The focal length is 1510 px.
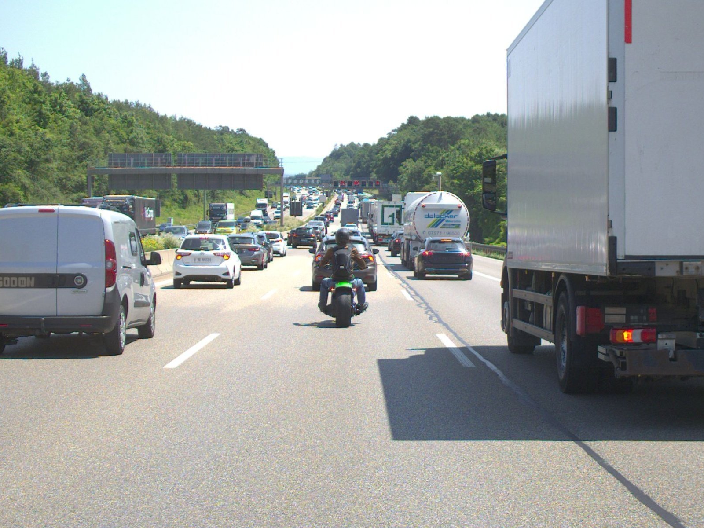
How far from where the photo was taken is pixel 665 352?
11.8m

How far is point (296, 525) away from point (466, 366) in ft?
32.5

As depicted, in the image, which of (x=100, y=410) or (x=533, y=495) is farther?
(x=100, y=410)

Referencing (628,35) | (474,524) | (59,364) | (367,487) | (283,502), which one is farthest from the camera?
(59,364)

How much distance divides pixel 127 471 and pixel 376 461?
1672 mm

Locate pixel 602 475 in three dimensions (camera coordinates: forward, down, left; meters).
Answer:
(9.74, 1.36, -1.62)

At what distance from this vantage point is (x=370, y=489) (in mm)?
9048

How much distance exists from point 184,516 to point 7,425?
14.2 feet

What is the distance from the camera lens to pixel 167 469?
9.76 meters

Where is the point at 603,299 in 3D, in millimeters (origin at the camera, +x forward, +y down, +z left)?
(13626, 320, -2277)

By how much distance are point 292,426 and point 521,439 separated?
1.88 m

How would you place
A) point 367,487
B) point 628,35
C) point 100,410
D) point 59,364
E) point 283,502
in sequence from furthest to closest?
1. point 59,364
2. point 100,410
3. point 628,35
4. point 367,487
5. point 283,502

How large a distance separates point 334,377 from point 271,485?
702 centimetres

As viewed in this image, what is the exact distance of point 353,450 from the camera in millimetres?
10719

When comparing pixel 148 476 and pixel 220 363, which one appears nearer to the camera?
pixel 148 476

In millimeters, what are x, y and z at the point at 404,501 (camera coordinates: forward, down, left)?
(8726, 1363, -301)

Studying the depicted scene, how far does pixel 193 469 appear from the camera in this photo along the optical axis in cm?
973

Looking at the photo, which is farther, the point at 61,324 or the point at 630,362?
the point at 61,324

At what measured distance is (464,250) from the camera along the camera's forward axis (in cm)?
5076

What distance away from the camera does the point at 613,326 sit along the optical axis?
1318cm

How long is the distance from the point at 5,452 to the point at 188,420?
7.01 ft

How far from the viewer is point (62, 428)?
1183 centimetres

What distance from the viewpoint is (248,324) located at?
2511 centimetres
